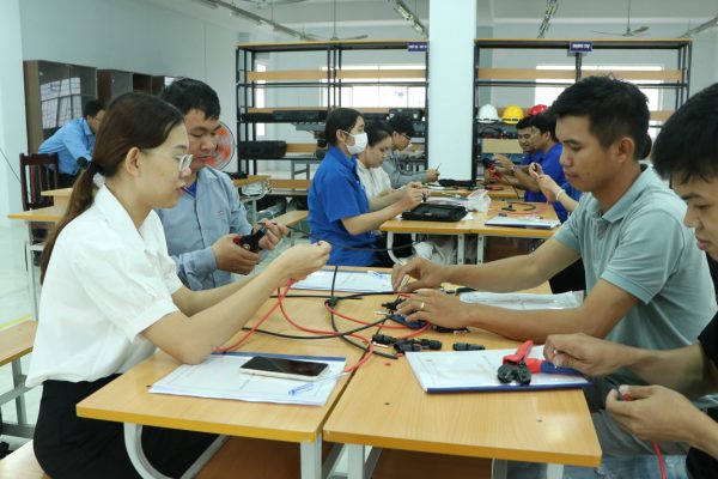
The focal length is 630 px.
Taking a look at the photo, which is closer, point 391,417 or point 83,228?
point 391,417

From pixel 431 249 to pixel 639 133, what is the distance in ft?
7.21

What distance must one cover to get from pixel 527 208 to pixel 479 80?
2802mm

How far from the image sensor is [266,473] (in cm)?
149

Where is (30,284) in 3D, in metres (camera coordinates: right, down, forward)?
(-2.18, 0.30, 4.17)

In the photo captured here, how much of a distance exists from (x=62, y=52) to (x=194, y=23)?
3.94 m

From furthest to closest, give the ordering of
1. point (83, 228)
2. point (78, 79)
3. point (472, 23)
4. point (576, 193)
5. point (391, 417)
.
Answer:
point (78, 79) > point (472, 23) > point (576, 193) > point (83, 228) > point (391, 417)

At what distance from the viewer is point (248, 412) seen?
45.8 inches

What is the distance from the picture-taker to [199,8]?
1172 centimetres

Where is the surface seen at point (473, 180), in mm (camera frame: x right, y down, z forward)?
(1195, -619, 6570)

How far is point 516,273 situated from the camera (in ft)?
6.83

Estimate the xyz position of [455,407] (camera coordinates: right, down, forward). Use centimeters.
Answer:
(18, 32, 119)

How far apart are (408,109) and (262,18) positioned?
4619 millimetres

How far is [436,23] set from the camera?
653 centimetres

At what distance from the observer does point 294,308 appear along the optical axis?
1.89 meters

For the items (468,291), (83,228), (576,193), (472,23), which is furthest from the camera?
(472,23)

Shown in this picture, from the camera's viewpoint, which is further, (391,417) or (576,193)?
(576,193)

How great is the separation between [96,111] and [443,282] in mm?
5610

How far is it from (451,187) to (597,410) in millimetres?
4365

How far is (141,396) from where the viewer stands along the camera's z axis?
1242mm

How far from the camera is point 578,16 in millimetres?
11672

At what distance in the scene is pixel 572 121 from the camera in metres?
1.82

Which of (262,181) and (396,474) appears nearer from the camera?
(396,474)
